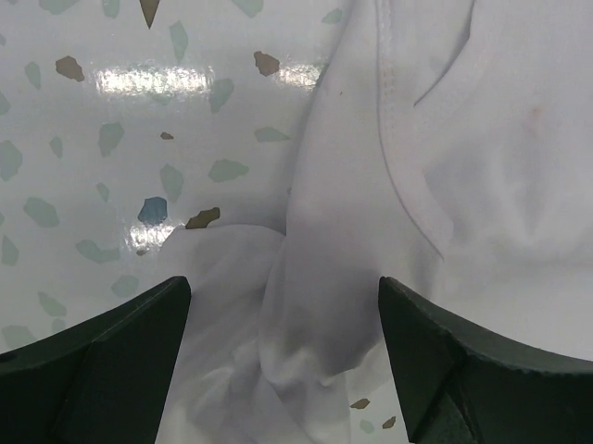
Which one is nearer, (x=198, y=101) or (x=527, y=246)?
(x=198, y=101)

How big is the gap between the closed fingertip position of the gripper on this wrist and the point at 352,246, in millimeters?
33

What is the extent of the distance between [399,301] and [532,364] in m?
0.055

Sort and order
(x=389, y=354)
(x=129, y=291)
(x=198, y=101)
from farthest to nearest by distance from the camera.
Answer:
(x=129, y=291)
(x=198, y=101)
(x=389, y=354)

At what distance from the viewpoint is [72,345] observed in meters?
0.079

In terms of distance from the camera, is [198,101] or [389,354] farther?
[198,101]

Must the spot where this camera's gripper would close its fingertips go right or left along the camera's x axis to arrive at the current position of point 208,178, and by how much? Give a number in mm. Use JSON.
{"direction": "left", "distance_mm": 34}

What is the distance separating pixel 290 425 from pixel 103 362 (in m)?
0.102

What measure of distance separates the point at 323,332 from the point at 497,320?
4.14 inches

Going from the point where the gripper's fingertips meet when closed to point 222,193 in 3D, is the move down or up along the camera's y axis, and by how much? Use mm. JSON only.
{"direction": "up", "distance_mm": 38}

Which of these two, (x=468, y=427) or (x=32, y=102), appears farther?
(x=32, y=102)

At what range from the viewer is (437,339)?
0.085 meters

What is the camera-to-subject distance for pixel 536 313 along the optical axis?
0.641 ft

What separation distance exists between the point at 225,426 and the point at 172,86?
15.0cm

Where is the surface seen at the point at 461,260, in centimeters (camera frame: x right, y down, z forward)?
(7.6, 1.7, 17.3)

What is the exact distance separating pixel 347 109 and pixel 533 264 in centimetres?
12.5

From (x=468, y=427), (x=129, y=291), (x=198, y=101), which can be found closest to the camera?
(x=468, y=427)

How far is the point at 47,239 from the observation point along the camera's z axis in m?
0.162

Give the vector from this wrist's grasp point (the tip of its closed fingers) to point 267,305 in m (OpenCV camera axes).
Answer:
(-0.007, 0.011, 0.008)

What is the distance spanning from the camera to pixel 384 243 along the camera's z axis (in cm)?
15.7

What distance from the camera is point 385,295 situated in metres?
0.134

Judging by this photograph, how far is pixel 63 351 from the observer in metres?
0.075

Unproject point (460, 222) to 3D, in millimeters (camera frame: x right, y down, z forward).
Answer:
(74, -1, 170)

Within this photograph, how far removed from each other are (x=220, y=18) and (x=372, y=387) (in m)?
0.179

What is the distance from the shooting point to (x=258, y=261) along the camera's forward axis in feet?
0.542

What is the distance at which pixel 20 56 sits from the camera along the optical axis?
0.461 ft

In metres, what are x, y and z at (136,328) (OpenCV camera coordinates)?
(-0.046, 0.029, 0.099)
